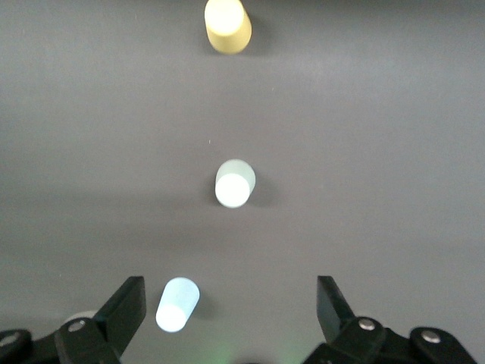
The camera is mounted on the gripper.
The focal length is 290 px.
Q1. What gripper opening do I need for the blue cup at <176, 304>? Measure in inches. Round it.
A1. It measures about 3 in.

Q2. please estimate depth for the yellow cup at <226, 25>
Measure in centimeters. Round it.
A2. It's roughly 42 cm from the lens.

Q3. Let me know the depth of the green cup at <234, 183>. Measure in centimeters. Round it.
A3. Close to 47 cm.

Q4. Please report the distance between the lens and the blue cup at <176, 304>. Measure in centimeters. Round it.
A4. 54 cm, roughly.

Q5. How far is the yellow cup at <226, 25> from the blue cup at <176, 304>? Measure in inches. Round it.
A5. They're about 19 in apart.

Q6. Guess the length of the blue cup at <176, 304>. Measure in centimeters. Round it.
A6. Somewhere around 11 cm.

